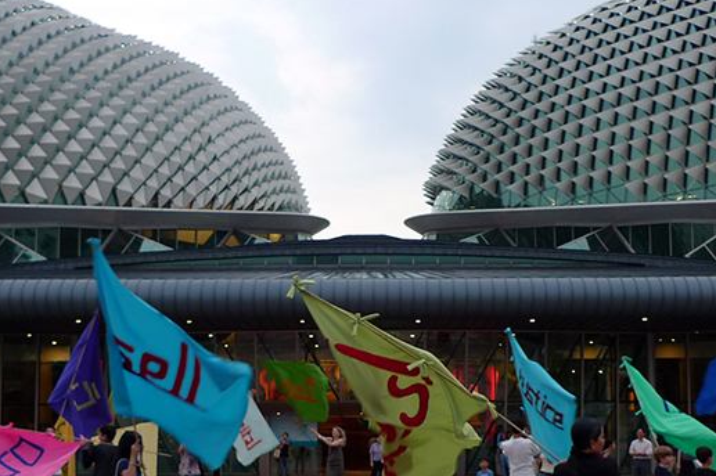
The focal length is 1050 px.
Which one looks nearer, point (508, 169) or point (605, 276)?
point (605, 276)

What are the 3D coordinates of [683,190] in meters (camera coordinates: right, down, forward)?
(13.92, -2.02, 45.03)

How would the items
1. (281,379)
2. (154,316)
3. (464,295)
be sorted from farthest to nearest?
(464,295), (281,379), (154,316)

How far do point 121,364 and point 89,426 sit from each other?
759 centimetres

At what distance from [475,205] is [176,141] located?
1535 cm

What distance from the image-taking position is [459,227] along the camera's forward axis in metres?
50.6

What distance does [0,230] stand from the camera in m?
42.8

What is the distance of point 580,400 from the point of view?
35041mm

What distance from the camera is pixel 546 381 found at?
36.7 feet

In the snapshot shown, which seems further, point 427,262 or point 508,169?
point 508,169

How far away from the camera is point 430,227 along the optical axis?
5180cm

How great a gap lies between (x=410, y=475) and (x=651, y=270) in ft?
86.9

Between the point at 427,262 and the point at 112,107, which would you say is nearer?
the point at 427,262

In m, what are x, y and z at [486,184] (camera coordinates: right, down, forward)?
(6.63, -2.71, 54.29)

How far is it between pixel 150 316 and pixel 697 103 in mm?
42216

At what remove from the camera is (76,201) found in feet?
146

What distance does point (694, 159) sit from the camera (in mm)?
45629

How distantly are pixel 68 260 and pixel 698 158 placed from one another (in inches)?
1046

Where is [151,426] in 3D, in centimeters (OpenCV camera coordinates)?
(-431, 395, 2175)

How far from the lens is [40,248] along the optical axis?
43018 millimetres

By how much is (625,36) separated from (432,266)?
22944mm

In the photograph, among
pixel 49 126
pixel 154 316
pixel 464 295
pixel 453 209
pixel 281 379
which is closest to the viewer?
pixel 154 316

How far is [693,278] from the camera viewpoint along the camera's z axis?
101 feet
